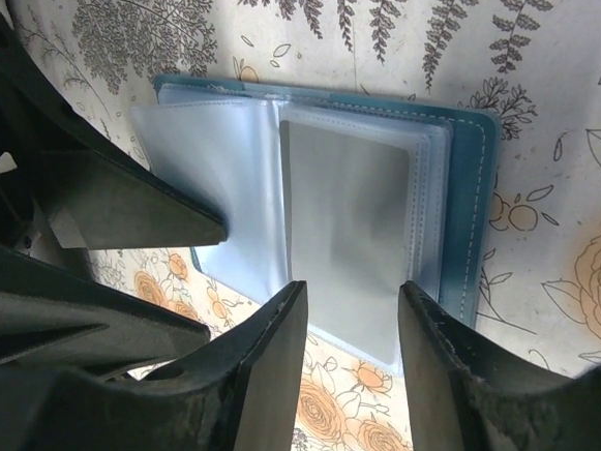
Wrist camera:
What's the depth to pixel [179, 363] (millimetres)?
about 82 millimetres
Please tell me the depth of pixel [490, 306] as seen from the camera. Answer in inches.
about 5.5 inches
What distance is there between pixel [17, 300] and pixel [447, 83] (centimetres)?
about 13.7 centimetres
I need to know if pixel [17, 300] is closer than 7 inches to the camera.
yes
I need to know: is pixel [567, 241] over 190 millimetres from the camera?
no
